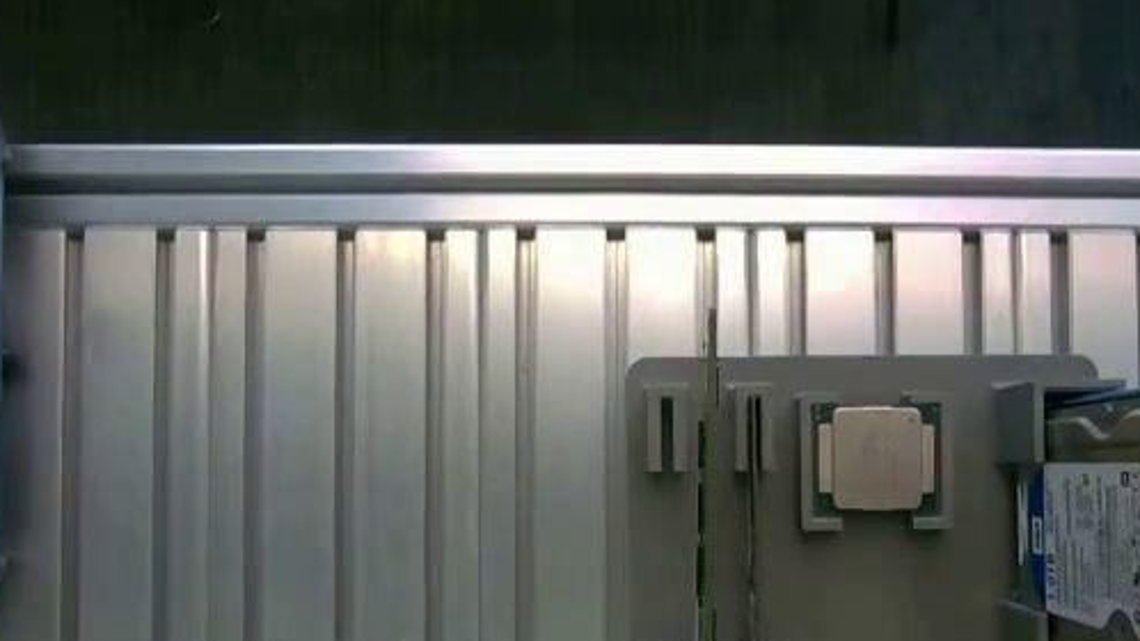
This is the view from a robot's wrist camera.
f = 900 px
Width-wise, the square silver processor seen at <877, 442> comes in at 1.5 inches.
